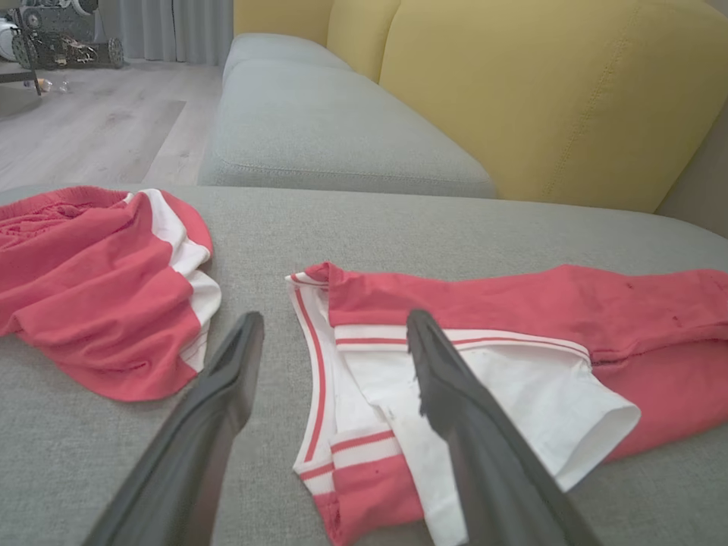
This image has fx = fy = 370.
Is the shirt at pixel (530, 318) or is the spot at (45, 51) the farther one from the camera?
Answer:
spot at (45, 51)
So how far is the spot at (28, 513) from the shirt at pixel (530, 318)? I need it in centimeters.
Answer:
30.0
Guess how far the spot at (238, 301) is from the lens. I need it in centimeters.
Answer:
26.1
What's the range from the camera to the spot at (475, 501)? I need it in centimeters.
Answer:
6.3
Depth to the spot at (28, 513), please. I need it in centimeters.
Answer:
14.1
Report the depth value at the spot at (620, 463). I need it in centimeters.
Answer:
22.3
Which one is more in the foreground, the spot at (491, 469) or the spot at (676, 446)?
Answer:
spot at (491, 469)
